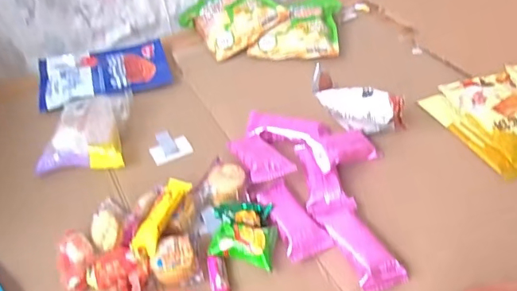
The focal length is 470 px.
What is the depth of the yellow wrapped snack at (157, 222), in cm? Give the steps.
Endpoints: (179, 179), (136, 255)
Physical span ~ 8.3 cm
Span in the image = sqrt((179 - 136)**2 + (255 - 179)**2) = 87 px
Depth = focal length * physical span / span in the image = 470 * 8.3 / 87 = 44.8 cm
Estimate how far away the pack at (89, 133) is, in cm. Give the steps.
Endpoints: (36, 165), (124, 165)
Physical span ~ 10.5 cm
Span in the image = 124 - 36 = 88 px
Depth = focal length * physical span / span in the image = 470 * 10.5 / 88 = 56.1 cm
